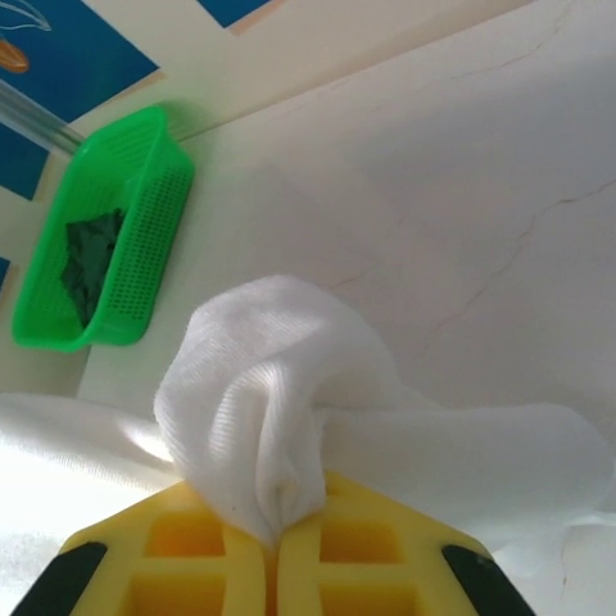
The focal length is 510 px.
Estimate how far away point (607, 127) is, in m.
0.399
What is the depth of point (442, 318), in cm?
43.3
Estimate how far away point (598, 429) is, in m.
0.333
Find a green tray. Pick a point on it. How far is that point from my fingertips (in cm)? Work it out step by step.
Where the fingertips would meet: pixel (273, 488), depth ≈ 9.4 cm
Green tray: pixel (130, 167), depth ≈ 87.3 cm
Ahead = object depth - fingertip depth = 87.3 - 9.4 = 77.9 cm
Right of the fingertips ≈ -23.6 cm
Down from the fingertips ≈ -27.8 cm
Total distance = √(ahead² + right² + down²) = √(77.9² + (-23.6)² + (-27.8)²) = 86.0 cm
